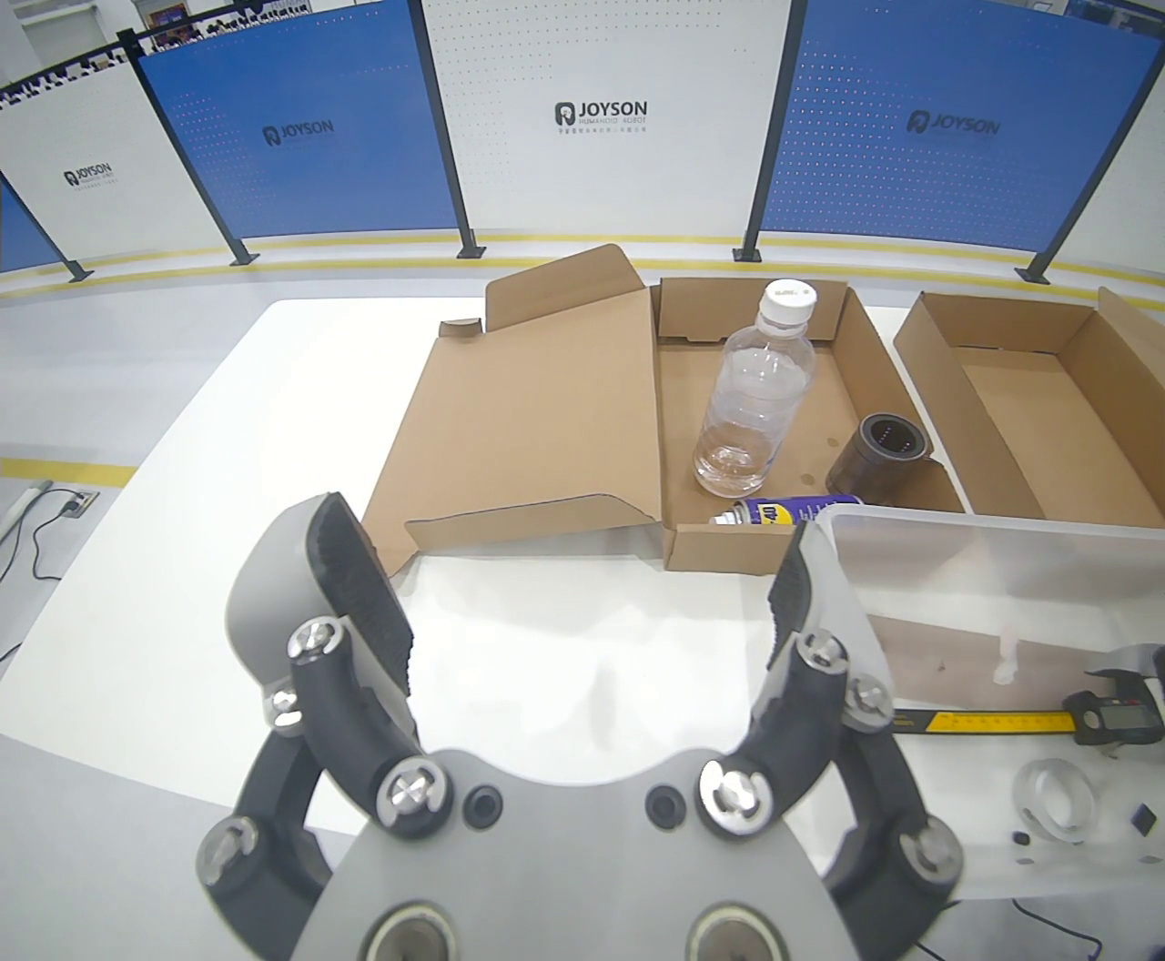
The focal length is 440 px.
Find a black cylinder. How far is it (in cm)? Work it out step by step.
Pixel: (887, 445)
Opposite edges: (849, 442), (905, 479)
Size in the image = sqrt((905 - 849)**2 + (479 - 442)**2) = 67 px
Real size ~ 5.1 cm
Depth = focal length * real size / size in the image = 440 * 5.1 / 67 = 33.5 cm
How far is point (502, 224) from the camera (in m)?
2.27
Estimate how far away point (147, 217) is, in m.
2.41
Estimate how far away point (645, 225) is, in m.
2.17
